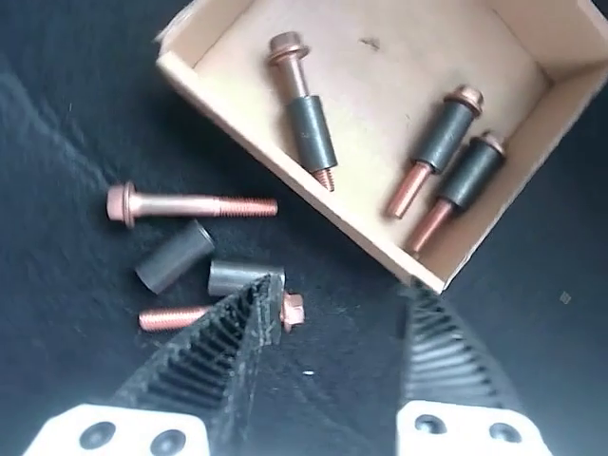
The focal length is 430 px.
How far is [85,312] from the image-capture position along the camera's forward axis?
0.210 metres

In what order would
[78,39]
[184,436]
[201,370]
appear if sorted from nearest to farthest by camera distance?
[184,436] → [201,370] → [78,39]

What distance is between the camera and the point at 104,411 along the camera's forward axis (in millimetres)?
77

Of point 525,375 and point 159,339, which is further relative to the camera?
point 525,375

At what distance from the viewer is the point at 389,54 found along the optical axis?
235 millimetres

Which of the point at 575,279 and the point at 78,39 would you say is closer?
the point at 78,39

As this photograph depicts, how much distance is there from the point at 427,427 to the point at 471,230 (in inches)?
6.14

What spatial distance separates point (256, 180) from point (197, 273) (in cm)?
5.7

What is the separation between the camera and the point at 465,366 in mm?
94

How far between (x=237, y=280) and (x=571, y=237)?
20.5 centimetres

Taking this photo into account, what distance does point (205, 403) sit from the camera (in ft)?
0.285

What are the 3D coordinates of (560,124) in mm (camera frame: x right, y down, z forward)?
(132, -49, 220)

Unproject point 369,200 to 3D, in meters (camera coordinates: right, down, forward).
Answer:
(0.037, -0.011, 0.233)

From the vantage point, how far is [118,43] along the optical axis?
0.207 meters

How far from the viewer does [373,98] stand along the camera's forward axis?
0.233 meters

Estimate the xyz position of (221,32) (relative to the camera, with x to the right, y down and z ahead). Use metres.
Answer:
(-0.039, -0.092, 0.212)

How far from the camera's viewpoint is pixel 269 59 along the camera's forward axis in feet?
0.717

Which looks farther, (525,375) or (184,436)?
(525,375)

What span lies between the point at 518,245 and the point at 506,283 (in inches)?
0.94

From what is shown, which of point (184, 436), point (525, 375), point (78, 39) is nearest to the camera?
point (184, 436)

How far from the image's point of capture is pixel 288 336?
0.230 meters

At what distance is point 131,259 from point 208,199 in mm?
49

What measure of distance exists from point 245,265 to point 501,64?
0.184 metres
